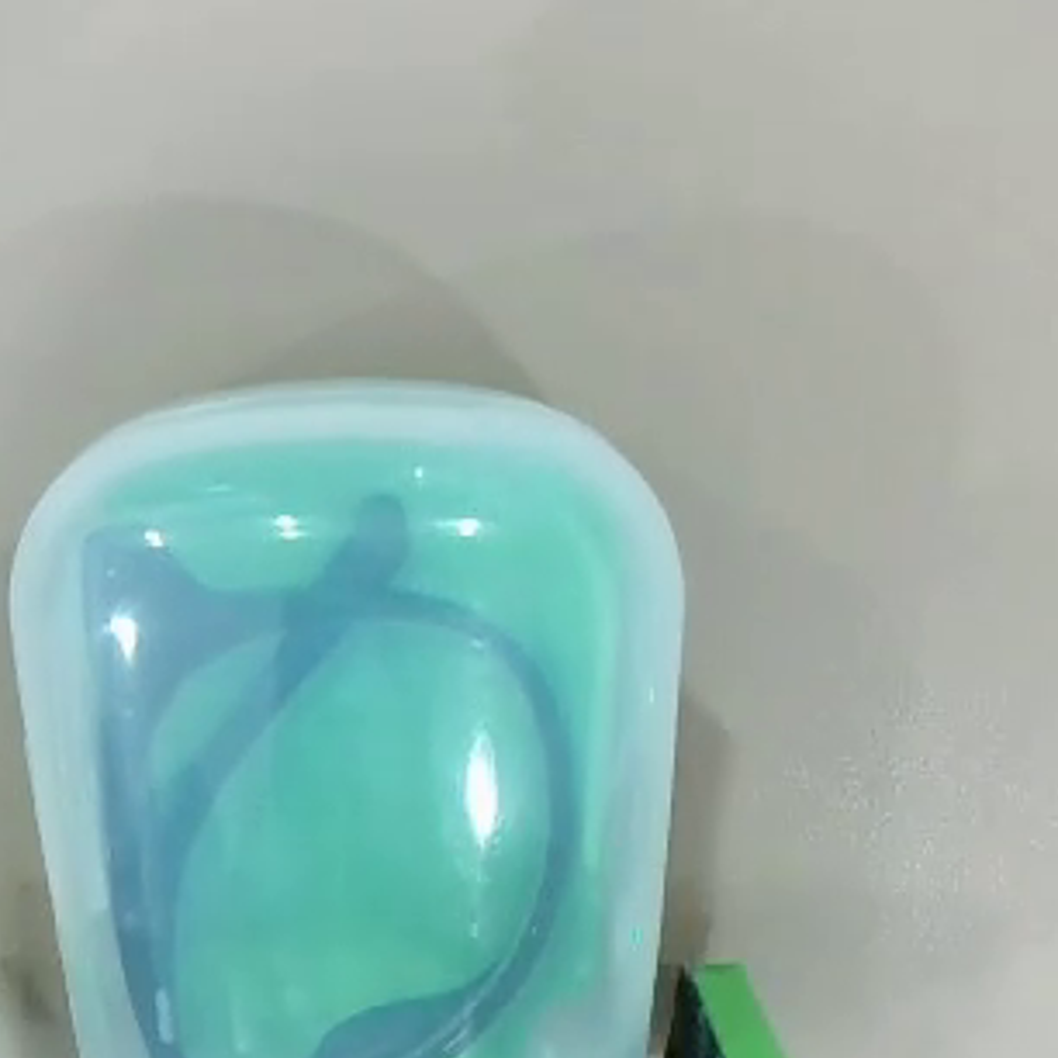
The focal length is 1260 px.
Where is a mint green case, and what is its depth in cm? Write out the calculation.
Pixel: (350, 931)
Endpoints: (52, 896), (660, 912)
Size in the image = √((660 - 52)² + (912 - 896)²) = 608 px
True size ≈ 6.1 cm
Depth = focal length × true size / size in the image = 1260 × 6.1 / 608 = 12.6 cm
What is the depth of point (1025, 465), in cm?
13.0
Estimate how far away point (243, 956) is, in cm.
12.0
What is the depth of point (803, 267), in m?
0.123
